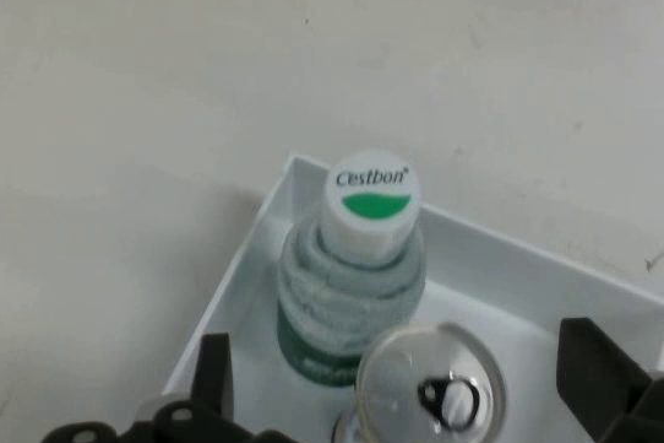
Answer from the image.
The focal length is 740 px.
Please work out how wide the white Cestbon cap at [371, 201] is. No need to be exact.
0.03 meters
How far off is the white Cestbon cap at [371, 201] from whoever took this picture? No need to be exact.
0.22 meters
